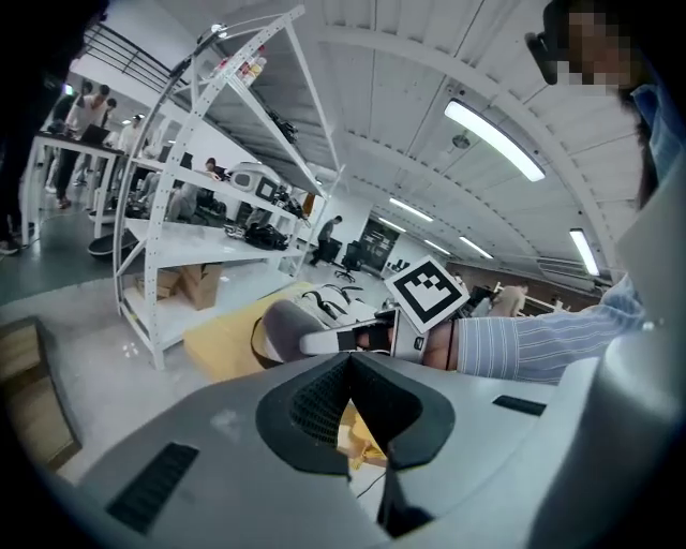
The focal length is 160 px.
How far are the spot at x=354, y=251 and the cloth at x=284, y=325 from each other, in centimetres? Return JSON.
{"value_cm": 465.6}
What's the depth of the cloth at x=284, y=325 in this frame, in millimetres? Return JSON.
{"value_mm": 208}
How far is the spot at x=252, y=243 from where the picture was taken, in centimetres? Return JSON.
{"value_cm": 133.0}
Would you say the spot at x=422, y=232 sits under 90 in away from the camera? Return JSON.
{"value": false}
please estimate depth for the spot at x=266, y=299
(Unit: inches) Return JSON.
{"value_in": 19.4}
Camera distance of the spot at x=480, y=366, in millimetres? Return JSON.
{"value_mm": 109}
